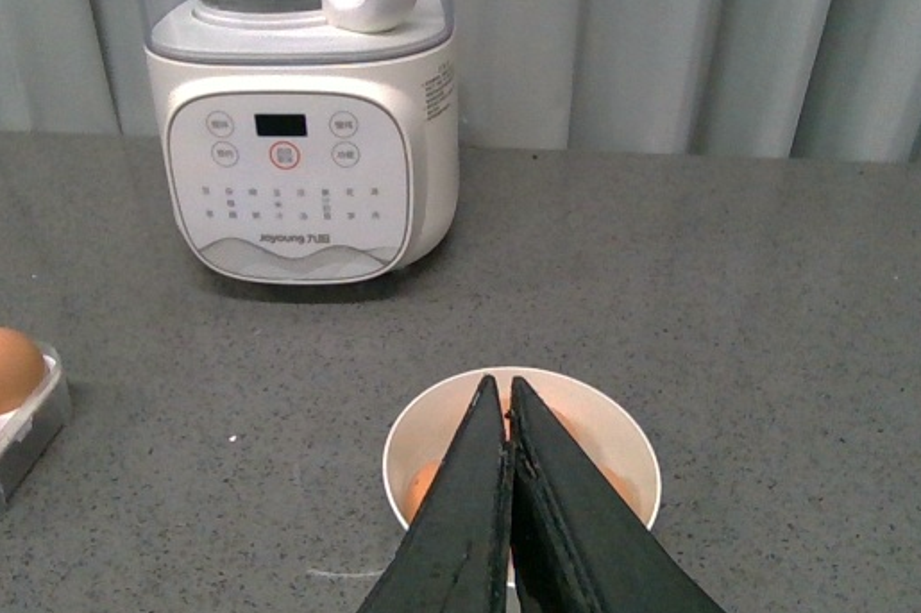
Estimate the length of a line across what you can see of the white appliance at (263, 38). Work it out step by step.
True size ≈ 18.4 cm
Endpoints: (148, 43), (451, 30)
Size in the image = sqrt((451 - 148)^2 + (43 - 30)^2) = 303 px
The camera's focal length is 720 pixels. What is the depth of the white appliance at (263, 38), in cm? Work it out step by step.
Depth = focal length * true size / size in the image = 720 * 18.4 / 303 = 43.7 cm
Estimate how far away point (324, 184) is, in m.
0.428
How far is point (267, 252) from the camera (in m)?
0.457
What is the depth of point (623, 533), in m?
0.071
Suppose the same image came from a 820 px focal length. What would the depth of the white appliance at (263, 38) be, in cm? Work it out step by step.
Depth = focal length * true size / size in the image = 820 * 18.4 / 303 = 49.8 cm
